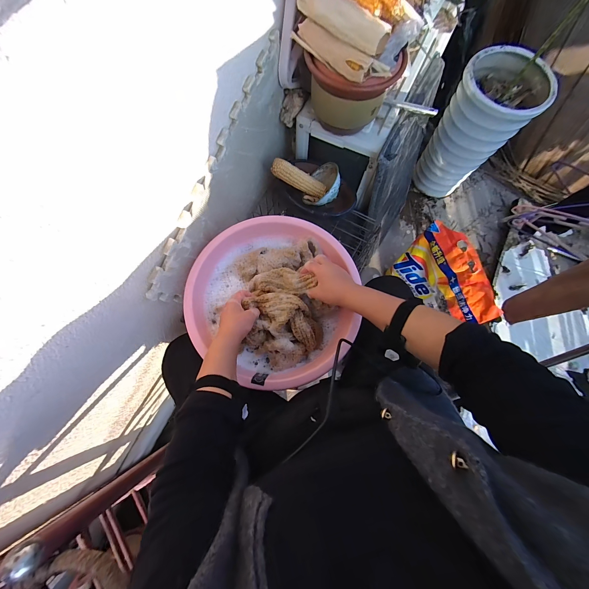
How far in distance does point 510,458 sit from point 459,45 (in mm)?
1548

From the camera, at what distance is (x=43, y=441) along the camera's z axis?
440 millimetres

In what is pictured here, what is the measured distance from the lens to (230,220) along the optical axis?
673mm

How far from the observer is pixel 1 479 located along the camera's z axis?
0.391m

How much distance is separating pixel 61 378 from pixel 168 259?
0.255m

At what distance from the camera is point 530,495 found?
16.9 centimetres

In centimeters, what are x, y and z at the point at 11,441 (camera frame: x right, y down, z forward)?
(-41.3, 21.5, 38.1)

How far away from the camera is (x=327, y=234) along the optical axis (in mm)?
560

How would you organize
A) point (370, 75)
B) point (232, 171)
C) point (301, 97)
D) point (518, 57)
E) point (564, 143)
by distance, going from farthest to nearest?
point (564, 143)
point (518, 57)
point (301, 97)
point (232, 171)
point (370, 75)

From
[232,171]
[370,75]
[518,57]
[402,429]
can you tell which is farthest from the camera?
[518,57]

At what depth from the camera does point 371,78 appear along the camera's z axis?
480 millimetres

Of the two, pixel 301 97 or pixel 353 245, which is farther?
pixel 353 245

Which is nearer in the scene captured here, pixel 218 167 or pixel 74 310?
pixel 74 310

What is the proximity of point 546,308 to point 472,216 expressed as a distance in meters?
0.661

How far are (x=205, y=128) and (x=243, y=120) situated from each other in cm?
11.0

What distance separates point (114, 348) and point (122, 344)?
0.057ft

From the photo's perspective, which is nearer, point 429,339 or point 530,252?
point 429,339

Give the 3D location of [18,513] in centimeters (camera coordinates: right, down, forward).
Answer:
(-48.3, 38.3, 45.7)

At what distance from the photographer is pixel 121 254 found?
1.372 feet

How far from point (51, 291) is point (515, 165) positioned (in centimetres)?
167.7

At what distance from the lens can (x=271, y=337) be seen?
543 mm

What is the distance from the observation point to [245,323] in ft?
1.567

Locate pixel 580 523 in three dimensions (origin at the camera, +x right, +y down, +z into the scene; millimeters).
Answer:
(161, 129, 147)
